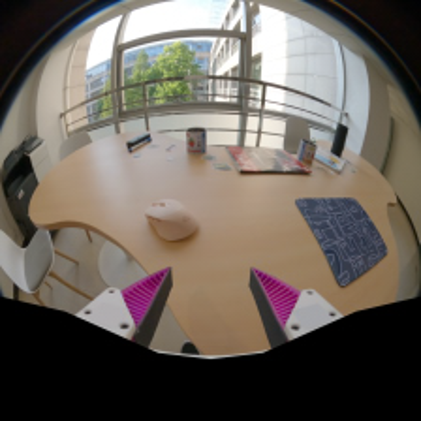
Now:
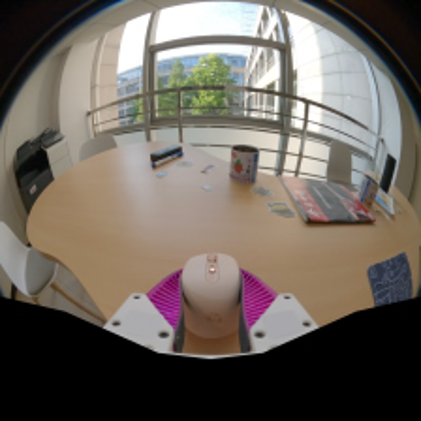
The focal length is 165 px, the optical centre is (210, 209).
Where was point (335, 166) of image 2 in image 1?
[291, 138]
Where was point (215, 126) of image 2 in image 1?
[178, 113]
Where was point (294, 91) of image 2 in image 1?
[253, 74]
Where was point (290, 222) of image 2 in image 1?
[228, 174]
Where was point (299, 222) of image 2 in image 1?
[235, 173]
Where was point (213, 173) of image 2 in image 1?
[175, 151]
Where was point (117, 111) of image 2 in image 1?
[86, 109]
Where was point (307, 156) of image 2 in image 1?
[265, 132]
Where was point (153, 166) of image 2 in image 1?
[129, 151]
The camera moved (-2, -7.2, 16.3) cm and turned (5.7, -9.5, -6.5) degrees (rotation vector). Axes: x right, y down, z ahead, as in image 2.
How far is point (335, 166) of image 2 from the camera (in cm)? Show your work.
Match in image 1: (291, 138)
Lens distortion: too large to triangulate
Depth: about 109.4 cm
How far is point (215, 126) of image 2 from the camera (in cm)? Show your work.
Match in image 1: (178, 113)
Lens distortion: too large to triangulate
Depth: about 156.9 cm
